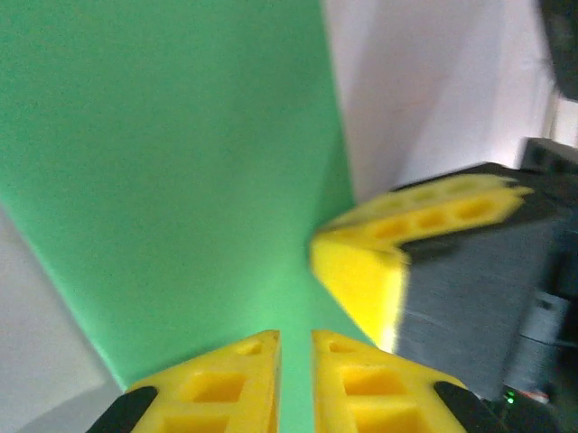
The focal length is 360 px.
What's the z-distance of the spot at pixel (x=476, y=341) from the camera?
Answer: 9.6 centimeters
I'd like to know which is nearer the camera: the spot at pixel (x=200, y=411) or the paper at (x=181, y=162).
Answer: the spot at pixel (x=200, y=411)
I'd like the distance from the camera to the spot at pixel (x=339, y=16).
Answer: 11.6 centimeters
